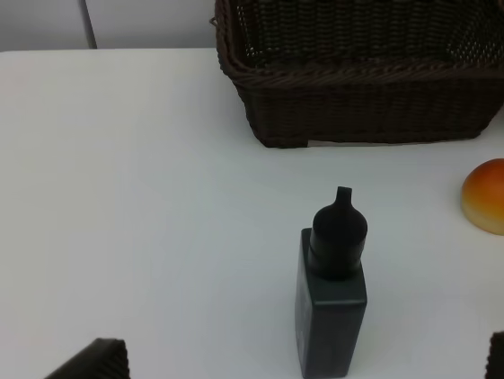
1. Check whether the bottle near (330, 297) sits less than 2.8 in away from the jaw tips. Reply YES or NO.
NO
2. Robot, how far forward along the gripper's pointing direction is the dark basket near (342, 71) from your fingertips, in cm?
about 36.2 cm
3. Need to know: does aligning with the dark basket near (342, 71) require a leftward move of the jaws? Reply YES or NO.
NO
